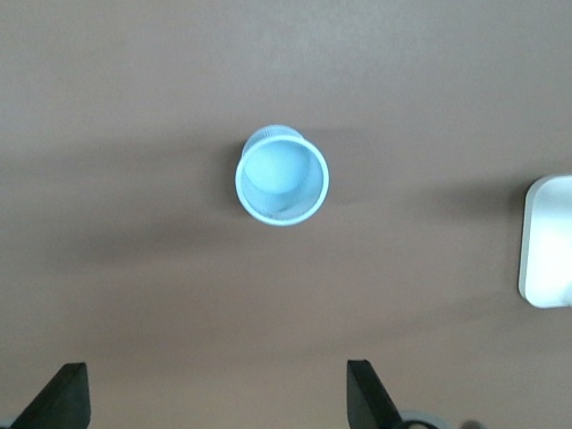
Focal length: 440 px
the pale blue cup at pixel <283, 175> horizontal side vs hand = right
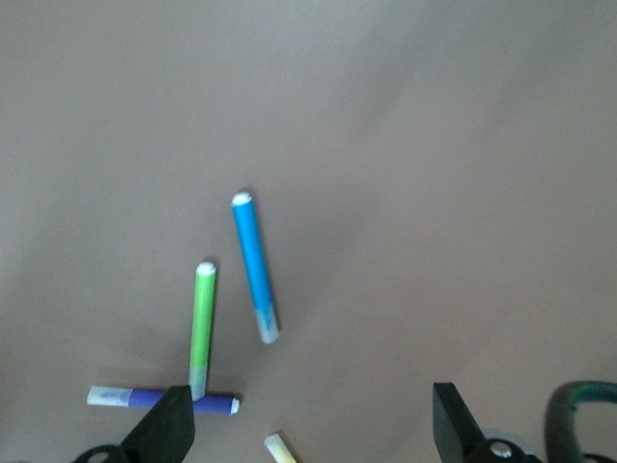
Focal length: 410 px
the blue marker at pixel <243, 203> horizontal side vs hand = left
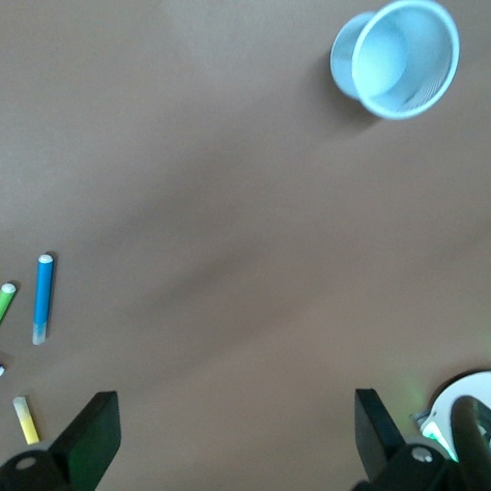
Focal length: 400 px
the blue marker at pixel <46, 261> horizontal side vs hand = left
